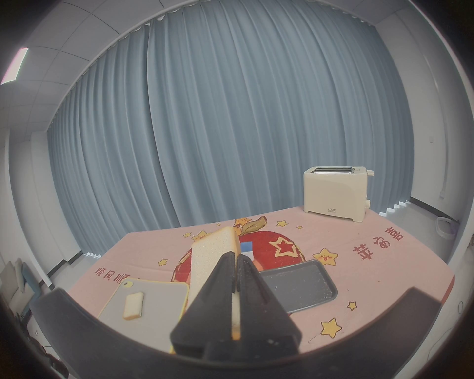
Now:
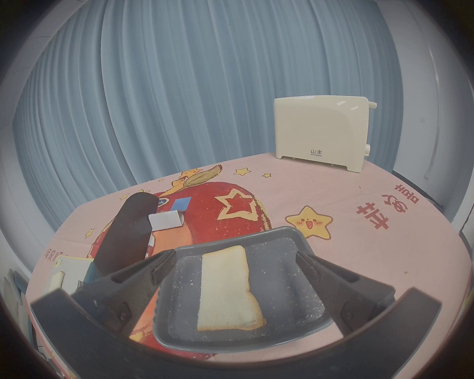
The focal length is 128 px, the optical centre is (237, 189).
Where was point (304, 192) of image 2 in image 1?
[323, 239]
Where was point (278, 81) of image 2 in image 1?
[300, 135]
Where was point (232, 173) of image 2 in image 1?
[275, 225]
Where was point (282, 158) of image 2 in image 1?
[308, 212]
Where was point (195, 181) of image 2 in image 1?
[249, 229]
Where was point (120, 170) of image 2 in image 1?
[163, 205]
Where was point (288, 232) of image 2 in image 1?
[314, 262]
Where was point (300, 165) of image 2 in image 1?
[321, 219]
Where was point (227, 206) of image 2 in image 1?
[279, 249]
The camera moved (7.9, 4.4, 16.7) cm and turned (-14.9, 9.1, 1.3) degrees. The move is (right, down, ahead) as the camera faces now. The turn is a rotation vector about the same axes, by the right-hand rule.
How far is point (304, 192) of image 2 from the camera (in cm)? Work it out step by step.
Same point in image 1: (323, 239)
Lens distortion: too large to triangulate
Estimated depth ≈ 20.6 cm
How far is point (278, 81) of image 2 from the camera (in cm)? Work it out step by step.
Same point in image 1: (300, 135)
Lens distortion: too large to triangulate
Estimated depth ≈ 68.7 cm
